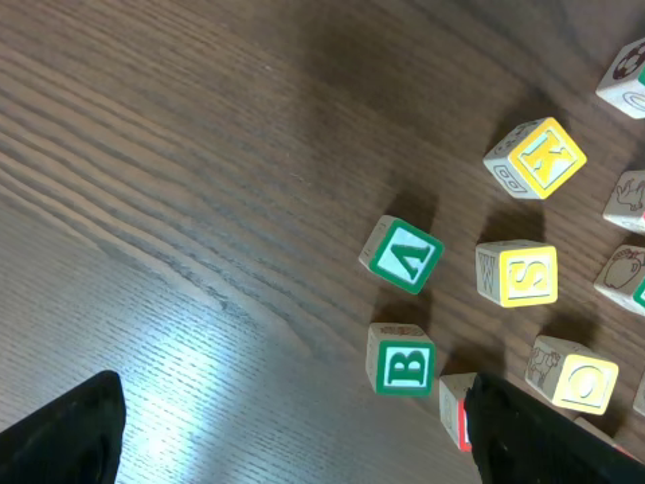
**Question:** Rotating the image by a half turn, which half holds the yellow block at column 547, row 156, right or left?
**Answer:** left

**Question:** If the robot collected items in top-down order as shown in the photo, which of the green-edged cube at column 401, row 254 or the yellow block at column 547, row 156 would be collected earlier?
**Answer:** the yellow block

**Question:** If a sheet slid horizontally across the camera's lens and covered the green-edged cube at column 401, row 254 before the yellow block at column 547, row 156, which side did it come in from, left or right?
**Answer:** left

